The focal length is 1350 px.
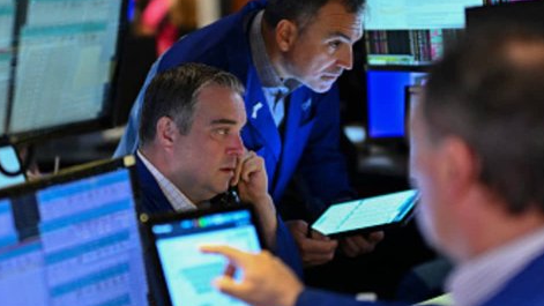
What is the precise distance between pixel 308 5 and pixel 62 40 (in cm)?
117

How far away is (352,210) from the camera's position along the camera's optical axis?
311 centimetres

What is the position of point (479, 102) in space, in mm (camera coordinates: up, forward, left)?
(47, 1267, -194)

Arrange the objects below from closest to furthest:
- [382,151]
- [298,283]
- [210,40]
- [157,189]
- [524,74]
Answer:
[524,74], [298,283], [157,189], [210,40], [382,151]

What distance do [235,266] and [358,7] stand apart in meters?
1.86

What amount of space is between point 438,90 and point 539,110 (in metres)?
0.10

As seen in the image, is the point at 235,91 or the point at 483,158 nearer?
the point at 483,158

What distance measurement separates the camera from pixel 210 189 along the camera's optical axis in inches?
109

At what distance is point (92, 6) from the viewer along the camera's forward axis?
2.58m

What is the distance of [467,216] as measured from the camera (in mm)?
1310

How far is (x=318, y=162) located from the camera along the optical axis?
4.03 metres

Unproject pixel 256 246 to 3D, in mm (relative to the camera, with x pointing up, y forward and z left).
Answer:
(-138, 1988, 22)

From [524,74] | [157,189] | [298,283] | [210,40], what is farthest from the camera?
[210,40]

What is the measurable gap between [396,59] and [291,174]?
0.52m

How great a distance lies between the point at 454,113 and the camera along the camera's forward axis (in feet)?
4.20

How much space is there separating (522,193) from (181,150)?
153 centimetres

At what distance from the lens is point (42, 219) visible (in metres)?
1.91

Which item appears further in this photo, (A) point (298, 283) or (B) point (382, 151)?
(B) point (382, 151)

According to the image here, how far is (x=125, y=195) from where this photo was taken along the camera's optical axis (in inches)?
80.1

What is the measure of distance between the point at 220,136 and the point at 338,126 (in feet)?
4.42

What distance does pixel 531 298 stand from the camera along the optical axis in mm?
1276

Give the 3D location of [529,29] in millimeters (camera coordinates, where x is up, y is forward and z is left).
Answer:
(125, 1378, -262)

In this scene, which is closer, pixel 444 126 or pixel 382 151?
pixel 444 126
